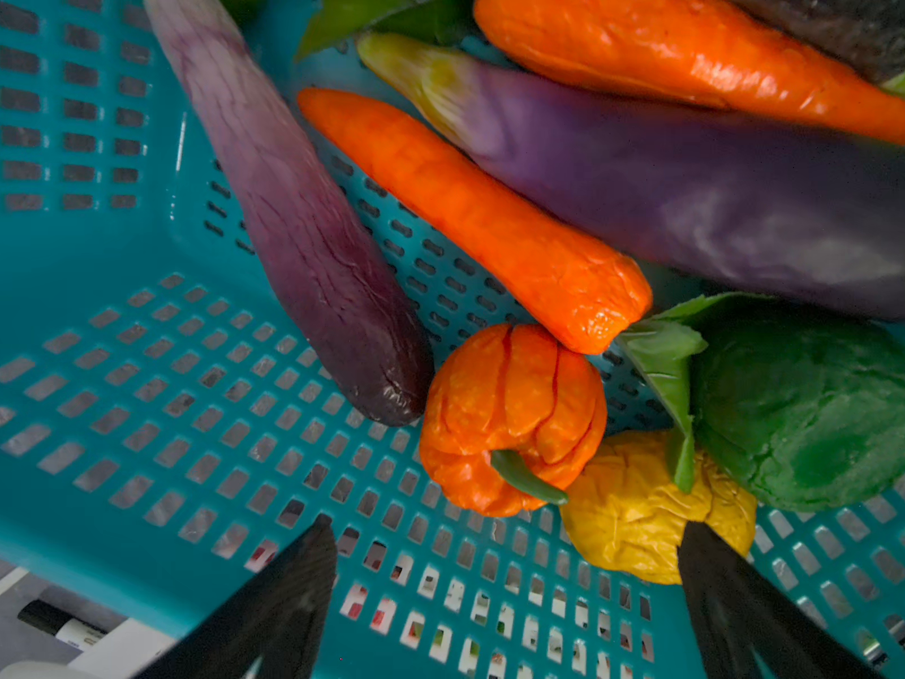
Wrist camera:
For the green vegetable near (811, 406) to have a smaller x coordinate than the orange pumpkin near (513, 417), which way must the x-axis increase across the image: right or left?
=> Left.
Reading the camera's view from left to right, is the gripper reached before the yellow vegetable near (633, 510)?
=> Yes.
If columns are counted from the image's left edge, is the yellow vegetable near (633, 510)'s column number minus the green vegetable near (811, 406)'s positive or negative?
=> Negative.
